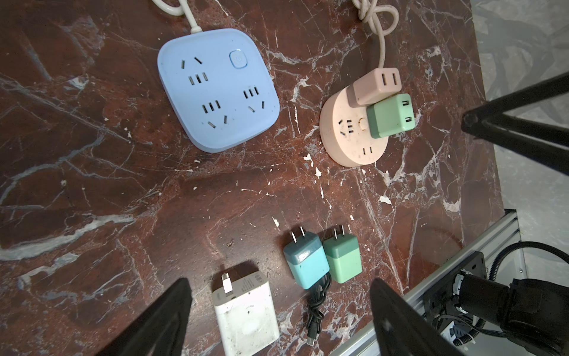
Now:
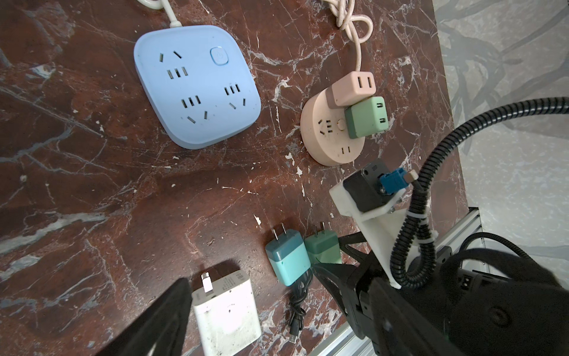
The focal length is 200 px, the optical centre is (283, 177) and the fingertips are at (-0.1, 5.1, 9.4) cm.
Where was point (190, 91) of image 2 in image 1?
[210, 96]
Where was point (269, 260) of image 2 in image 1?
[287, 262]
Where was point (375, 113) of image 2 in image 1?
[400, 111]
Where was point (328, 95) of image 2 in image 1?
[349, 93]
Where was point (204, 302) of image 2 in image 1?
[225, 303]
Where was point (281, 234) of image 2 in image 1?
[300, 237]
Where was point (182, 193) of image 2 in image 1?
[203, 196]
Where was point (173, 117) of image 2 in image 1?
[194, 122]
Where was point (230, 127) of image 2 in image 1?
[248, 130]
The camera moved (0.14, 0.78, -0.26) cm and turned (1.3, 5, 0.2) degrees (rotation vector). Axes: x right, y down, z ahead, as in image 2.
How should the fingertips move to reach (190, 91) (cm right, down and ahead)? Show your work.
In image 1: (210, 96)
Lens distortion: small
Without the rotation = (210, 96) rotated by (-1.3, -5, -0.2) degrees = (190, 99)
Shift in y = 99 - 91 = 8 px, too small to triangulate
Depth: about 18.2 cm
Right of the camera: about -8.4 cm
Down from the camera: about -7.3 cm
Offset = (right, down, depth) - fingertips = (-8.4, -7.3, 18.2) - (-0.1, 5.1, 9.4) = (-8.3, -12.4, 8.8) cm
If I closed now, would that point be between the fingertips? no
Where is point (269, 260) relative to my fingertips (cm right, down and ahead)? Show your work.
In image 1: (287, 262)
Lens distortion: small
Without the rotation = (287, 262) rotated by (-1.3, -5, -0.2) degrees = (270, 268)
Shift in y = 268 - 260 = 8 px, too small to triangulate
Depth: about 23.2 cm
Right of the camera: about -1.6 cm
Down from the camera: about 9.0 cm
Offset = (right, down, depth) - fingertips = (-1.6, 9.0, 23.2) - (-0.1, 5.1, 9.4) = (-1.5, 3.9, 13.8) cm
If I closed now, would that point be between the fingertips? no
